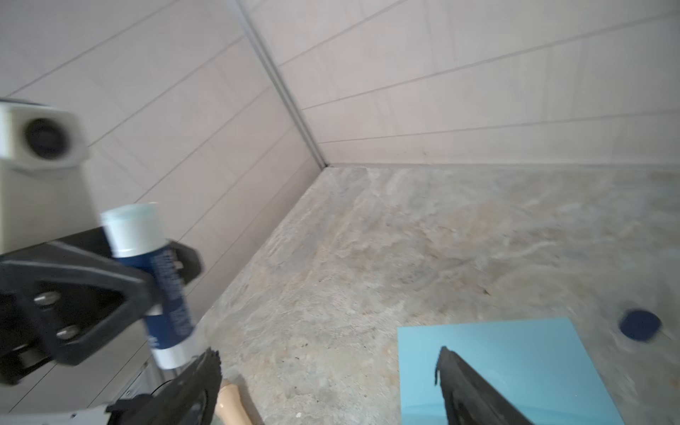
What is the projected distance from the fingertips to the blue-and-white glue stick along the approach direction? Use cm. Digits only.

5.0

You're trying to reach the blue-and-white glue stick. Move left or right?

left

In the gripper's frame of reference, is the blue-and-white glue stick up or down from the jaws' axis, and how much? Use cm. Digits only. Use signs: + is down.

-3.2

